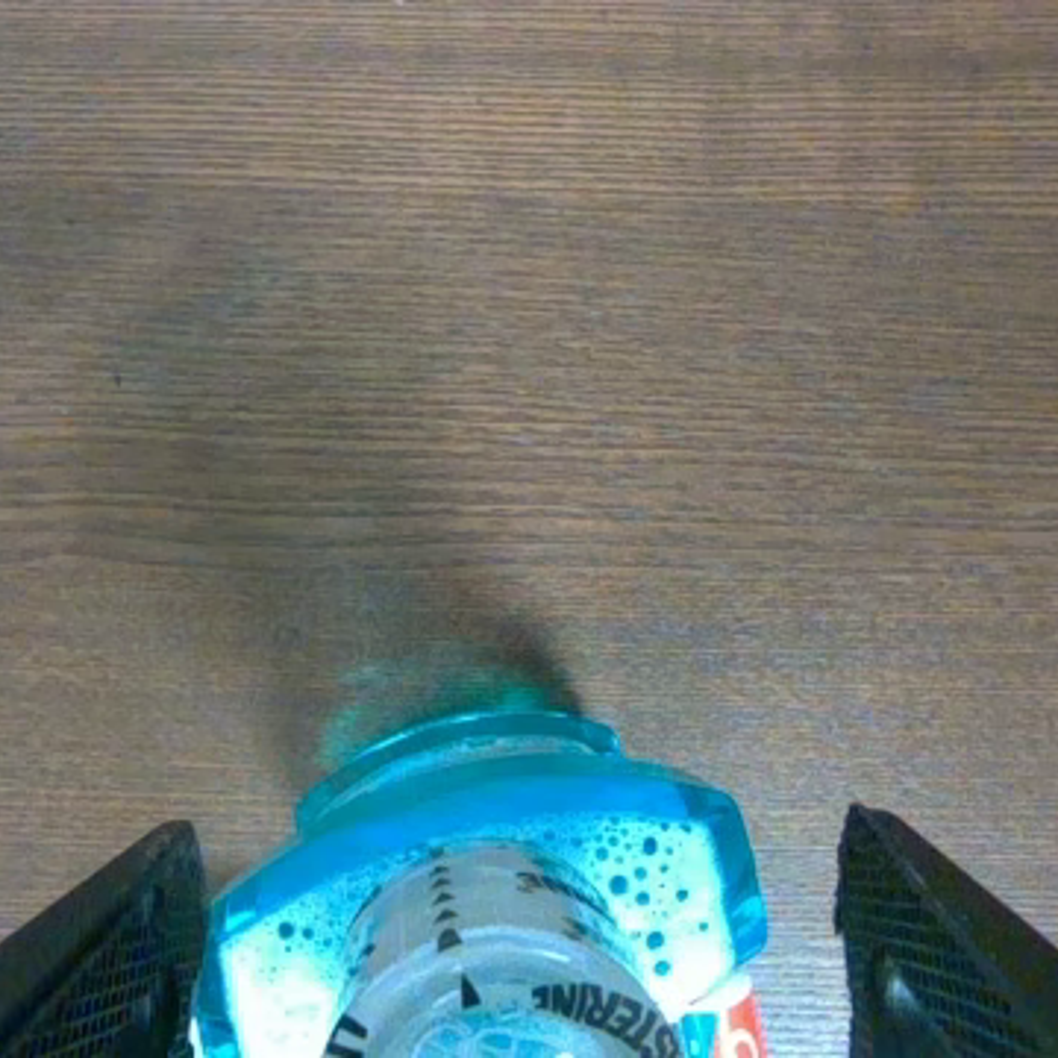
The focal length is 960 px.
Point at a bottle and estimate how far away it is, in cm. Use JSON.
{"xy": [506, 906], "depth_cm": 9.1}
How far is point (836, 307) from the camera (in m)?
0.267
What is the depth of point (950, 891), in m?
0.076
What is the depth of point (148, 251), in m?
0.260
